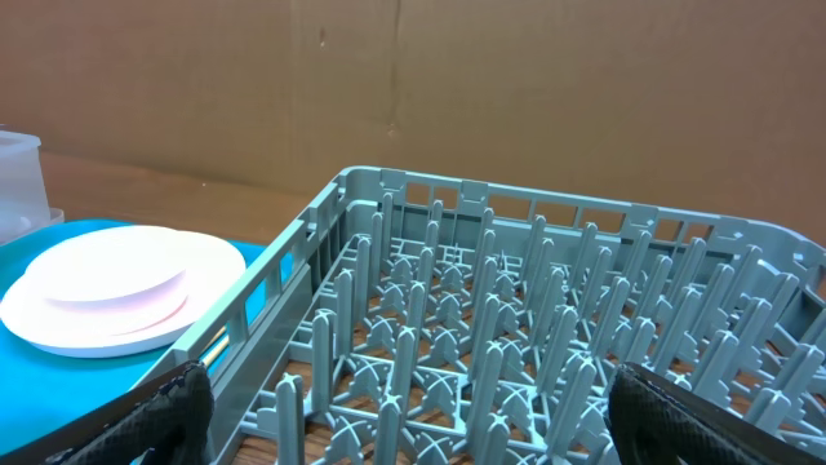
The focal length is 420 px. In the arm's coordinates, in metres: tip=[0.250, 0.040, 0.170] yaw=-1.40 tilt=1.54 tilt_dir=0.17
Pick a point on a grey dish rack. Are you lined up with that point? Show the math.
Grey dish rack: at (462, 308)
Where the gripper would land if it went straight down: below the picture
Error right in the picture: about 0.065 m
Error up in the picture: about 0.257 m
Picture right, in the arm's axes = (cos(yaw), sin(yaw)) = (cos(-1.40), sin(-1.40)) = (0.170, -0.985)
Picture up, in the arm's axes = (-sin(yaw), cos(yaw)) = (0.985, 0.170)
Move = error right * picture right + error up * picture up = 0.065 * (0.170, -0.985) + 0.257 * (0.985, 0.170) = (0.264, -0.020) m
New position = tip + move = (0.250, 0.040) + (0.264, -0.020) = (0.514, 0.020) m
Distance to move = sqrt(0.264^2 + (-0.020)^2) = 0.265 m
Lined up (within 0.02 m)? 0.265 >= 0.02, so no
